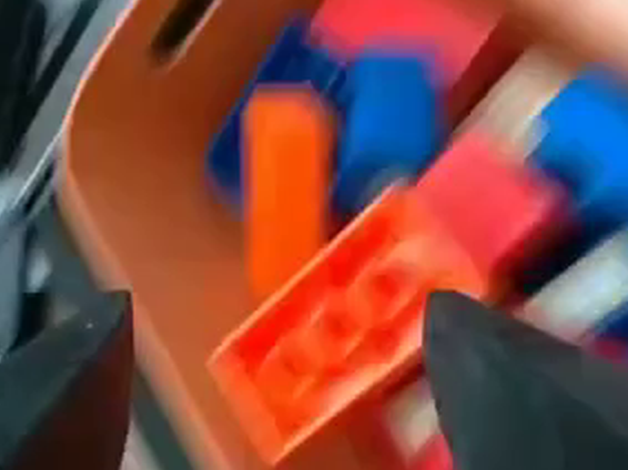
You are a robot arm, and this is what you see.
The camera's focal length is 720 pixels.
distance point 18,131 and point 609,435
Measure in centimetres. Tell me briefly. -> roughly 198.8 cm
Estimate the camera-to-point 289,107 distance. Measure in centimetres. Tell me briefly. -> Roughly 22.3 cm from the viewpoint.
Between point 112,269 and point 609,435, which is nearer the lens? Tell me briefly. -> Closer: point 609,435
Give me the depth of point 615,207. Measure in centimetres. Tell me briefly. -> Close to 17.7 cm.
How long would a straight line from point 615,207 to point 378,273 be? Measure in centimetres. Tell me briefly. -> approx 5.6 cm
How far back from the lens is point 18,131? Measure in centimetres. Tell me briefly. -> It's 185.2 cm away.
